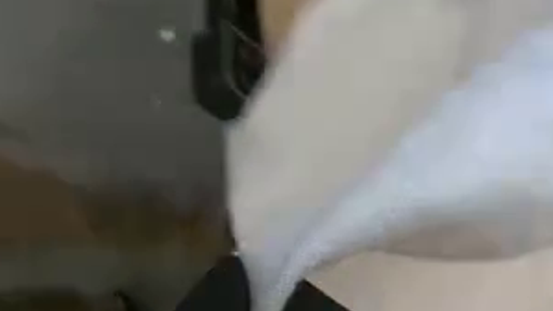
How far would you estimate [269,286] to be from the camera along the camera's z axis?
9.0 centimetres

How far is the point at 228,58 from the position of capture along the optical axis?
1.164 feet

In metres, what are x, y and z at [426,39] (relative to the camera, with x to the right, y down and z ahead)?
(0.078, -0.061, 0.332)

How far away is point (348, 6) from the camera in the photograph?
1.150 feet

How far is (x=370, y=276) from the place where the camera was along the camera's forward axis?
1.010 ft

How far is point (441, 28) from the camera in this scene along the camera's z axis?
0.331 metres

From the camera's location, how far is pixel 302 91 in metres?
0.348

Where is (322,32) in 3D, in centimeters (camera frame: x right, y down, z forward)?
(2.5, -7.0, 35.2)

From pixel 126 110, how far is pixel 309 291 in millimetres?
1509

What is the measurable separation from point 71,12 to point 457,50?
1.630 m

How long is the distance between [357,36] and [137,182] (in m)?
1.186

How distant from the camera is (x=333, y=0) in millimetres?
354

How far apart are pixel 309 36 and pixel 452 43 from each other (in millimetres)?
77

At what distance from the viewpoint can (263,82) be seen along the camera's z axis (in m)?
0.369

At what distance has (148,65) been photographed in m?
1.553

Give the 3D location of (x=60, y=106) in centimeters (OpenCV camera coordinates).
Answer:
(-61.4, -14.0, 165.1)

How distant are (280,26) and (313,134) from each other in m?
0.100

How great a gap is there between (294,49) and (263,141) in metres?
0.057
